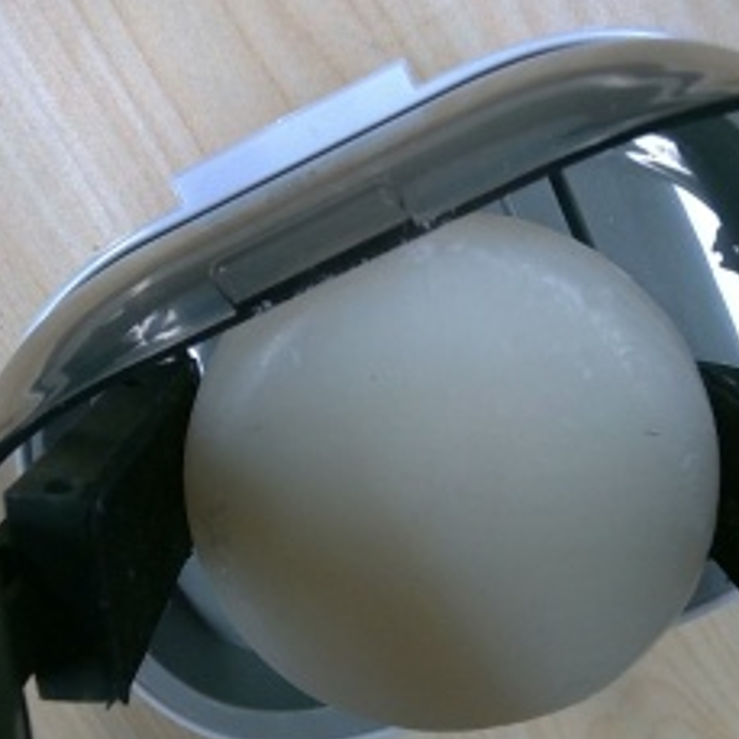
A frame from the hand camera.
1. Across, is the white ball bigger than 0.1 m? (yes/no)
No
